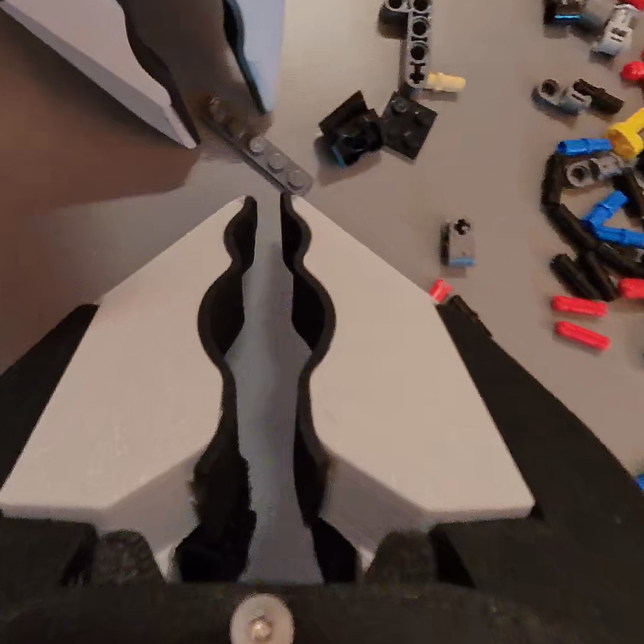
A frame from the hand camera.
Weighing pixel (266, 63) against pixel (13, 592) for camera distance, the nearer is pixel (13, 592).
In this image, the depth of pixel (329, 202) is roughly 16.9 centimeters.
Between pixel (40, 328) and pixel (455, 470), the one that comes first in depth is pixel (455, 470).
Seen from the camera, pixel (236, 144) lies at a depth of 16.2 centimeters.
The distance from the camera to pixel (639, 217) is 17.8 centimeters.
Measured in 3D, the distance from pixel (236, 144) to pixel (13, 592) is 13.5 centimeters.
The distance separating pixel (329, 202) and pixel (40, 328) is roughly 9.7 centimeters.
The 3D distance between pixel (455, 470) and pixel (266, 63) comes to 11.5 centimeters.
